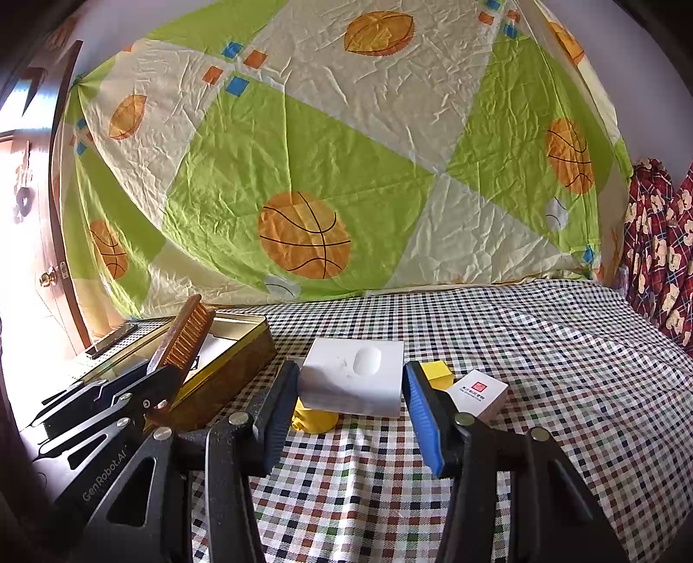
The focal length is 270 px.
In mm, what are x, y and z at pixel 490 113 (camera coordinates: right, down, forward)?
(247, -323, 333)

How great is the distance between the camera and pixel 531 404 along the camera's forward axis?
18.9 centimetres

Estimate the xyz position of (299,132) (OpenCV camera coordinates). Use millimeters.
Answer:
(-81, -269, 368)

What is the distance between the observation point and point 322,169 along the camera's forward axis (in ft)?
1.280

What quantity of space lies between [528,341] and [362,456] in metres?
0.248

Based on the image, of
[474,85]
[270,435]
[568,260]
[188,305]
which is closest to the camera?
[270,435]

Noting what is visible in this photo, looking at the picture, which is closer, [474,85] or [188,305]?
[188,305]

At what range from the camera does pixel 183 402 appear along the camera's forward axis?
19.9cm

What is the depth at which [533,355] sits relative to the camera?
252 mm

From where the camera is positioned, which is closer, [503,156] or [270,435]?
[270,435]

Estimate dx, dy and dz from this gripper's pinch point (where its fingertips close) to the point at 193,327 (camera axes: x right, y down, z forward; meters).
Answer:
(-0.113, -0.016, 0.038)

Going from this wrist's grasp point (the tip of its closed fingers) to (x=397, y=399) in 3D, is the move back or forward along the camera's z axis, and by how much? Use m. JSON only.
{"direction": "back", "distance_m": 0.027}

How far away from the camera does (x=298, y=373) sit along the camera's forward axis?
0.373ft

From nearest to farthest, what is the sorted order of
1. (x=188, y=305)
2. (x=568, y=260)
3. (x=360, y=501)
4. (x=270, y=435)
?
(x=270, y=435)
(x=360, y=501)
(x=188, y=305)
(x=568, y=260)

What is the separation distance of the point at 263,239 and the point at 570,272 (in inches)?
23.81

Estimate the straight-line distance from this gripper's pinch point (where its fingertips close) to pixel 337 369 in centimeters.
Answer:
1.6

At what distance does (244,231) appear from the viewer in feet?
1.417

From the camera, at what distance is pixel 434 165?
1.245 feet

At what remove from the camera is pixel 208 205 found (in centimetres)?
41.5

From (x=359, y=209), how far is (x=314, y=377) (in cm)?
35.0

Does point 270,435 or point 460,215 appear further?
point 460,215

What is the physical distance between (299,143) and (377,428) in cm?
41.2

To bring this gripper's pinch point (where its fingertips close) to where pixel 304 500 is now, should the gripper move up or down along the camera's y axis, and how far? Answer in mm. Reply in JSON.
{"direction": "down", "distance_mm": 105}

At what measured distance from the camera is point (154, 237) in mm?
457

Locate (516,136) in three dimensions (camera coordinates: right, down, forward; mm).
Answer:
(298, -289, 342)

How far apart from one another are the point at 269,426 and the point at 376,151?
0.414m

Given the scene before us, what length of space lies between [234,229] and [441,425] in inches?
18.00
